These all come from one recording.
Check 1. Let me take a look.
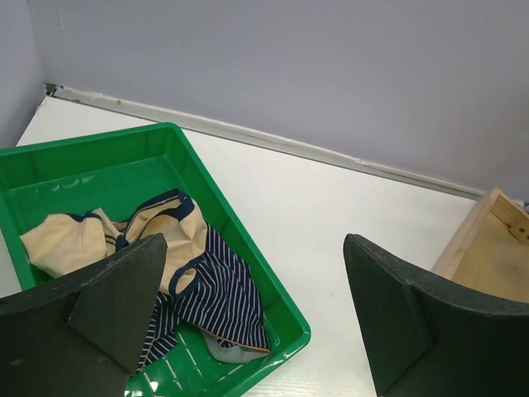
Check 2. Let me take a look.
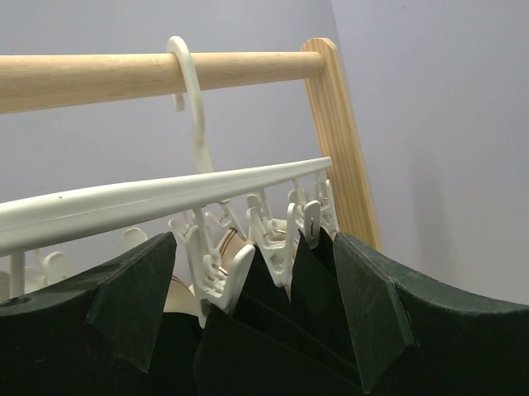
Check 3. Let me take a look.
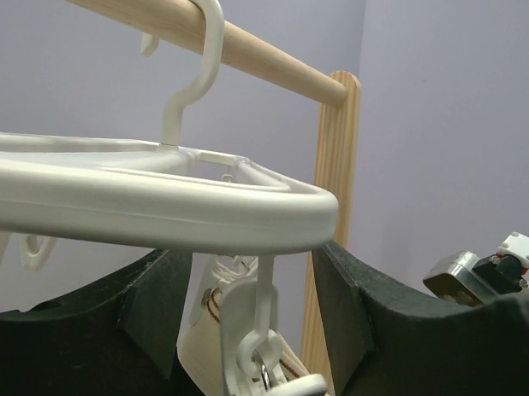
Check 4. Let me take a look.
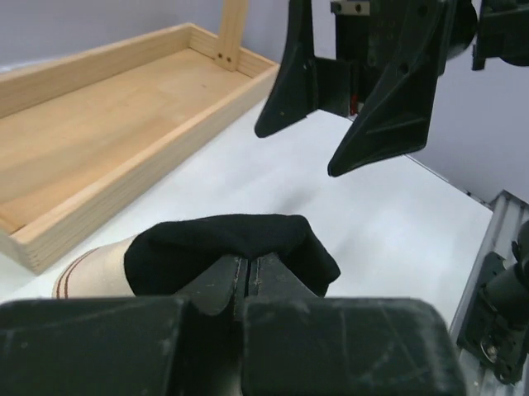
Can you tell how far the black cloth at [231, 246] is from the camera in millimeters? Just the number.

114

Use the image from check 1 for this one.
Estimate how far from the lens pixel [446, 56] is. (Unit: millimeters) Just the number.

548

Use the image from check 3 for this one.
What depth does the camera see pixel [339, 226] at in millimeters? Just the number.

392

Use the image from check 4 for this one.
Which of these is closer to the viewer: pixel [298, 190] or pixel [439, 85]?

pixel [298, 190]

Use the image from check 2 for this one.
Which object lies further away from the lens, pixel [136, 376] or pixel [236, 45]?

pixel [236, 45]

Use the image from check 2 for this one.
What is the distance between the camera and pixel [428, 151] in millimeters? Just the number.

520

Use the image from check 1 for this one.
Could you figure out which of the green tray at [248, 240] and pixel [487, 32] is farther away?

pixel [487, 32]

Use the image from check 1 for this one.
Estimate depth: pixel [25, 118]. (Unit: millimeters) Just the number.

511

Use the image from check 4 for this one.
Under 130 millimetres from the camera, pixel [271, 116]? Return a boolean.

false

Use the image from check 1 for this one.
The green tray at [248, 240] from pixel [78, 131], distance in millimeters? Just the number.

326

